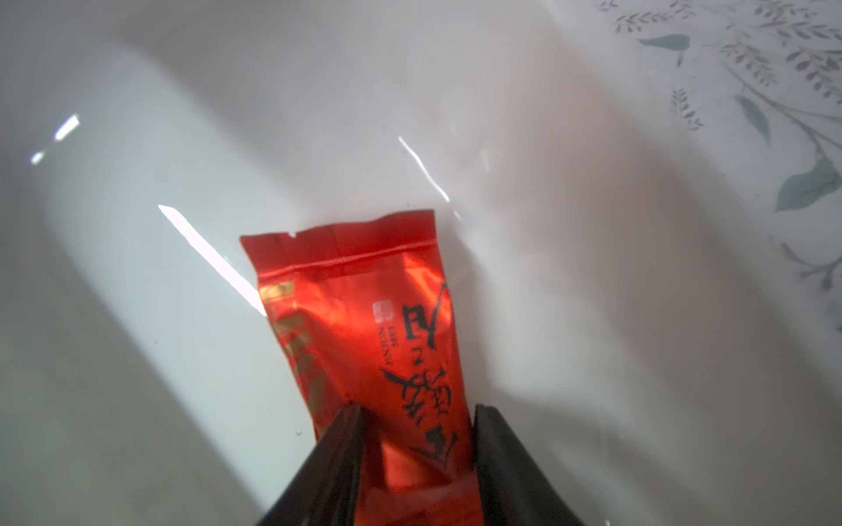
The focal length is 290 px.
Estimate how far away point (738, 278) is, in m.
0.134
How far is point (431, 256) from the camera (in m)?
0.096
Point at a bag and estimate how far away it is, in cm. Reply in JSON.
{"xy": [352, 286], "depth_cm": 9.1}
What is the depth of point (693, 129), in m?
0.174
